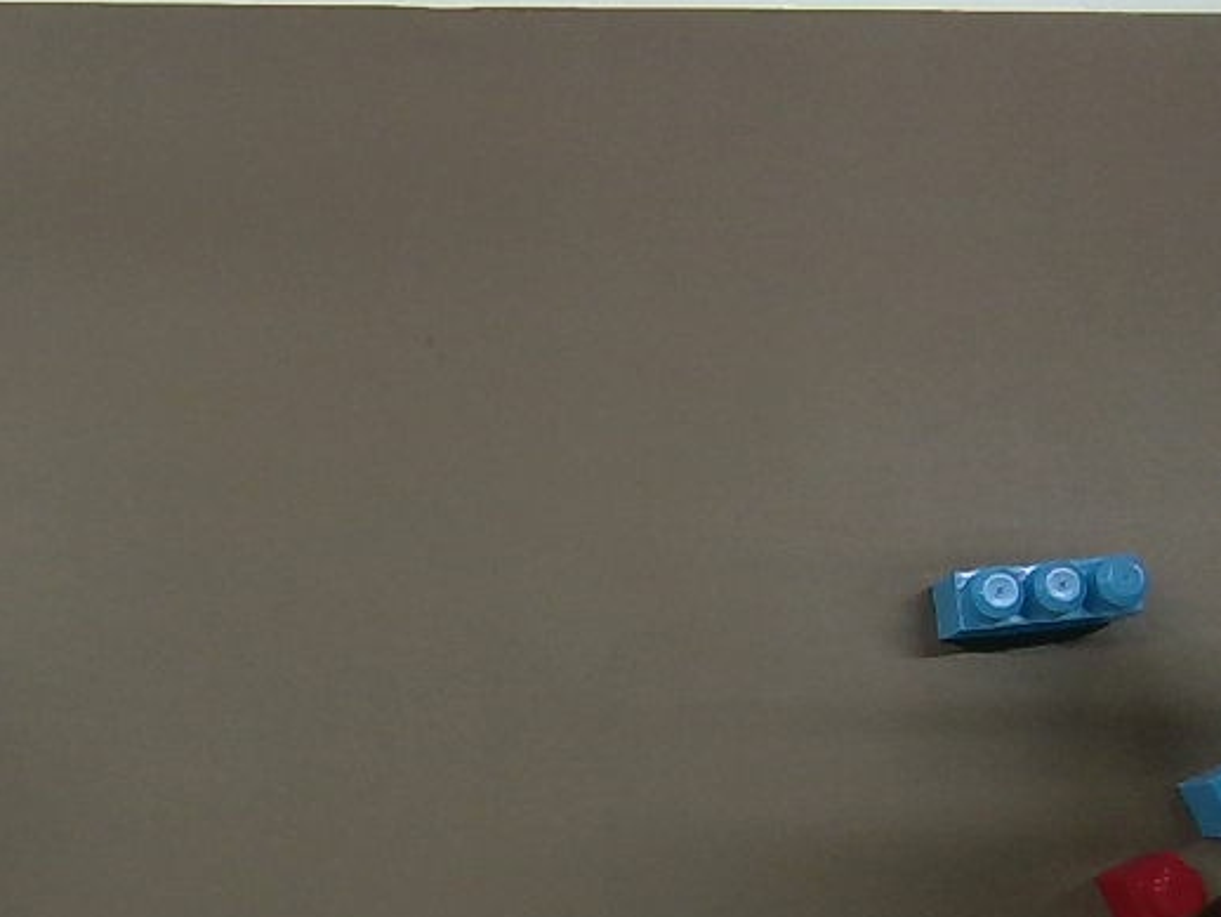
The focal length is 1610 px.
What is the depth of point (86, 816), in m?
0.850
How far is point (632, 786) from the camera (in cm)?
85.0
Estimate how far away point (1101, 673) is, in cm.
85.3
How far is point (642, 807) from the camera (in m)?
0.853
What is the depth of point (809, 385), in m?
0.878
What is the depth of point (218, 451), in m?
0.876
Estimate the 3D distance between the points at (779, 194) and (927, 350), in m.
0.118
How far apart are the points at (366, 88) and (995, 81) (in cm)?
34.8
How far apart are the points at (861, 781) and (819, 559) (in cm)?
12.1
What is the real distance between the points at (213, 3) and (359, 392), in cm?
23.3
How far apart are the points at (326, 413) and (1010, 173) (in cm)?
39.9
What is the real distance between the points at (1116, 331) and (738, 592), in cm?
25.4
